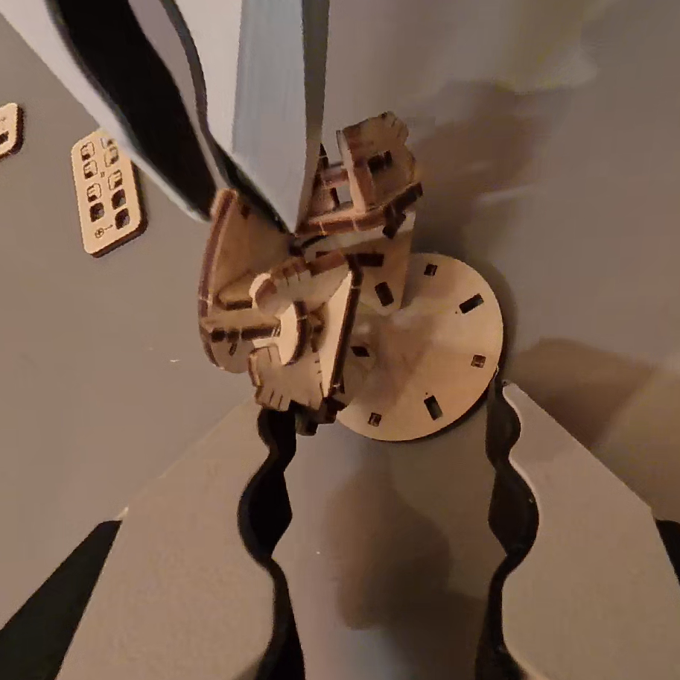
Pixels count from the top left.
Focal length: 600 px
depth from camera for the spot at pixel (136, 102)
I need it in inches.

4.6

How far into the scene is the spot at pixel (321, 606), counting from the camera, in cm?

14.5

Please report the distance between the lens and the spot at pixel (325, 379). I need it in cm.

12.0

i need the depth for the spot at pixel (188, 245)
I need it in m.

0.218

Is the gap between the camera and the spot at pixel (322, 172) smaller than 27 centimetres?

yes

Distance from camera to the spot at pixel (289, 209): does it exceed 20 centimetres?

no

